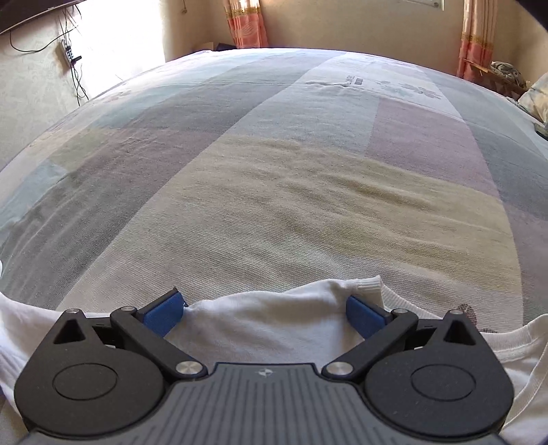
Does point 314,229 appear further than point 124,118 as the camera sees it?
No

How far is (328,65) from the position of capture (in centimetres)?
57.0

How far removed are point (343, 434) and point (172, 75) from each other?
0.900m

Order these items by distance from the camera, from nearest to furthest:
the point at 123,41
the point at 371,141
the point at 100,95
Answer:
the point at 371,141
the point at 100,95
the point at 123,41

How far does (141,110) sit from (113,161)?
212 mm

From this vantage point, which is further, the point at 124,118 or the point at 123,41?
the point at 123,41

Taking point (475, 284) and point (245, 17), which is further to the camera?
point (245, 17)

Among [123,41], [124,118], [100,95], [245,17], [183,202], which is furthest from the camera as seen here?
[245,17]

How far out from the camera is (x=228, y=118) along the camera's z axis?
0.333 metres

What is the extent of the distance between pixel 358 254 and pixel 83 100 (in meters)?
1.761

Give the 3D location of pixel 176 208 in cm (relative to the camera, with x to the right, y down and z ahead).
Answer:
(-7.8, -2.3, 21.3)

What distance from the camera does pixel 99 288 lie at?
0.537 ft

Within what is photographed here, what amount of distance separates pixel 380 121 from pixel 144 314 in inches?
13.89

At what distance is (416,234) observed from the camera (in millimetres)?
175

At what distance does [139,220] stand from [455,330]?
23.4cm

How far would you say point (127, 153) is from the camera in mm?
307

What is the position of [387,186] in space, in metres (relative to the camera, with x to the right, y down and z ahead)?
(0.112, -0.045, 0.213)

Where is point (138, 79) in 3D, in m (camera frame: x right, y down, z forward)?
(-0.515, -0.631, 0.795)

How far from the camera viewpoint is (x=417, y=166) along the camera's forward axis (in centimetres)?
23.0

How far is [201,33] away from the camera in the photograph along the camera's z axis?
177.1cm

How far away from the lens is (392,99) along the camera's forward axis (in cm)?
37.0

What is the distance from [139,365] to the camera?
0.052 meters

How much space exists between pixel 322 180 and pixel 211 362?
0.173m
